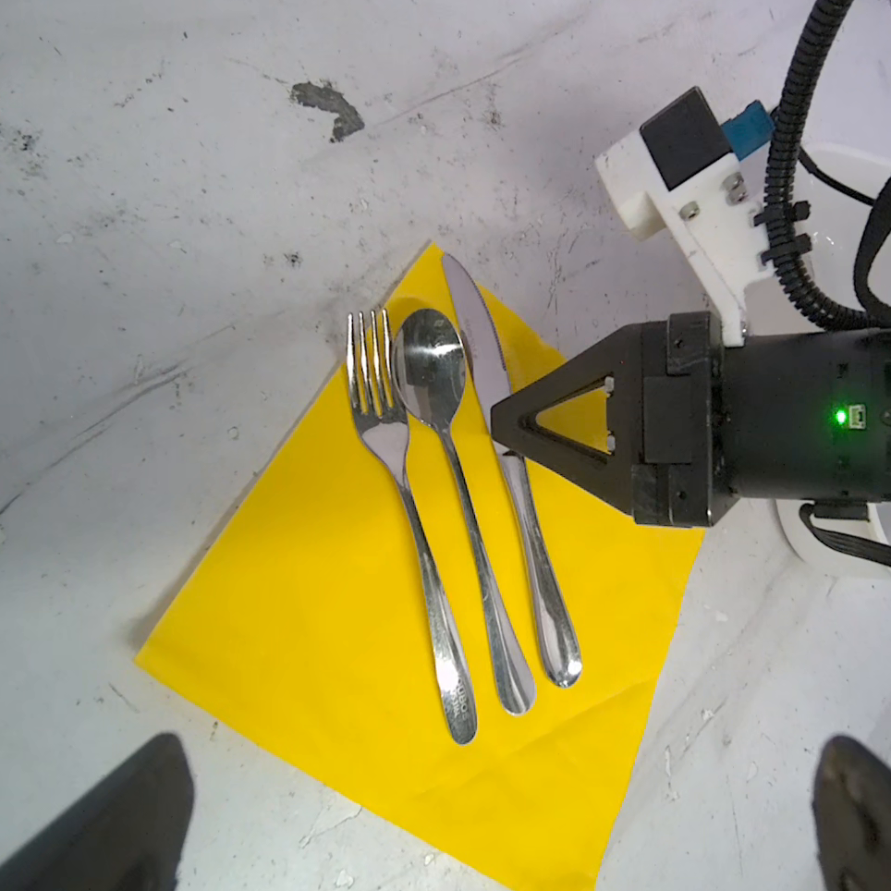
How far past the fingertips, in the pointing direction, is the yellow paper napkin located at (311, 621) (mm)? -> Roughly 114 mm ahead of the tips.
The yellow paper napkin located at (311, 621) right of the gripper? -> no
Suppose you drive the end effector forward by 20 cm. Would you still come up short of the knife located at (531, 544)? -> no
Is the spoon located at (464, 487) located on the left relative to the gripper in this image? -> yes
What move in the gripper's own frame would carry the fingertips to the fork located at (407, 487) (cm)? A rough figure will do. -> The hand-frame displacement from the fingertips to the fork located at (407, 487) is 4 cm left, 5 cm down and 16 cm forward.
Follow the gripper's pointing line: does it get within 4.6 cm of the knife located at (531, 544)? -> no
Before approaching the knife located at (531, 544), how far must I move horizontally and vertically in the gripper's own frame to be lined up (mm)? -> The in-plane displacement from the gripper axis to the knife located at (531, 544) amounts to 13 mm right and 87 mm down.
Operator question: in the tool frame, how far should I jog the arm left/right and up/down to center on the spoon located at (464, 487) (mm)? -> To line the gripper up with the spoon located at (464, 487) in its own frame, it should move 17 mm left and 59 mm down.
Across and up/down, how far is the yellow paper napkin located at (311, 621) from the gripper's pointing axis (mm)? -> The gripper should go 71 mm left and 78 mm down.
